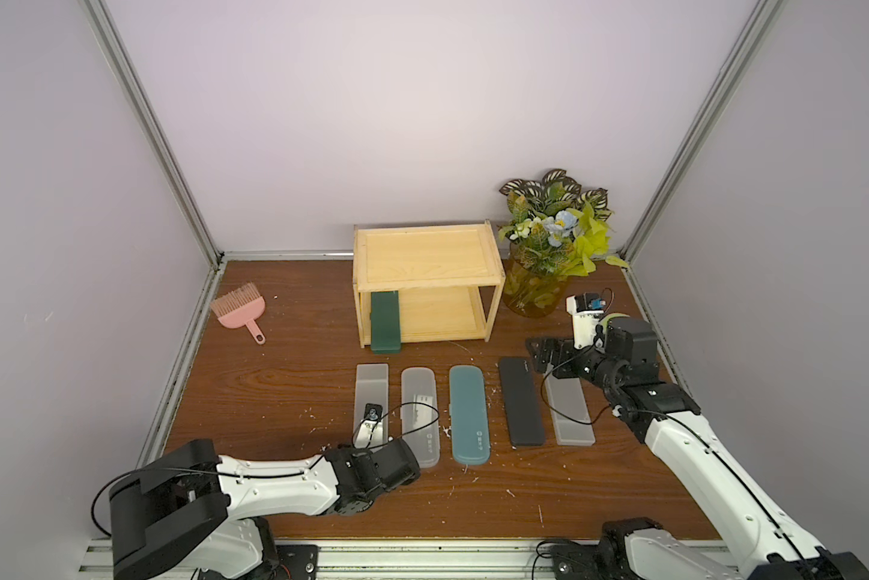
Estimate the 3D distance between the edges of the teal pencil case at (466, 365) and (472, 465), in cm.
21.7
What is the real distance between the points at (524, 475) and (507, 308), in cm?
41.5
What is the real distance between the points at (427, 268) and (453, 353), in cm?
23.4
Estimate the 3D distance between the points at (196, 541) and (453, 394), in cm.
61.4
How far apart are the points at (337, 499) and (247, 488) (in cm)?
14.3
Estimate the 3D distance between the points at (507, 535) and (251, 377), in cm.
62.0
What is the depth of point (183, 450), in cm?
47.1
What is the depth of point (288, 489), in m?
0.526
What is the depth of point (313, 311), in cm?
112.7
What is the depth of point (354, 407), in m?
0.917
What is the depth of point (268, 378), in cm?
99.9
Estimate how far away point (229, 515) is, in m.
0.438
